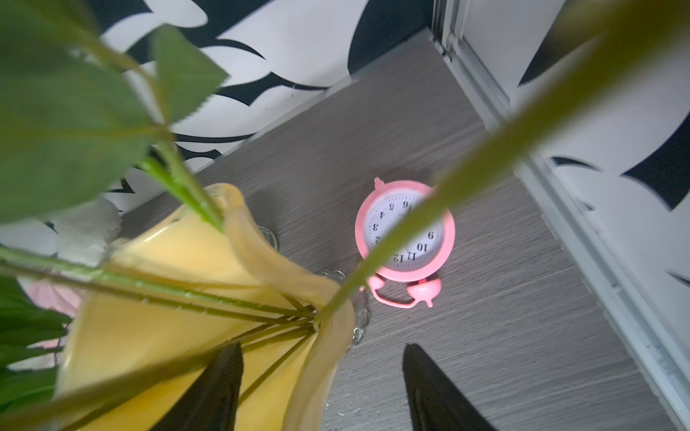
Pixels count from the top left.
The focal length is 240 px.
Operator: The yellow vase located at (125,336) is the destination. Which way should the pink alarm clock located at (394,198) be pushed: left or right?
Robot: left
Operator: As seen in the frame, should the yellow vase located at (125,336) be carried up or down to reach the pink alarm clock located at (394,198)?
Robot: up
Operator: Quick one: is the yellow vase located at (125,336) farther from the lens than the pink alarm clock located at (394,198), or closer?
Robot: closer
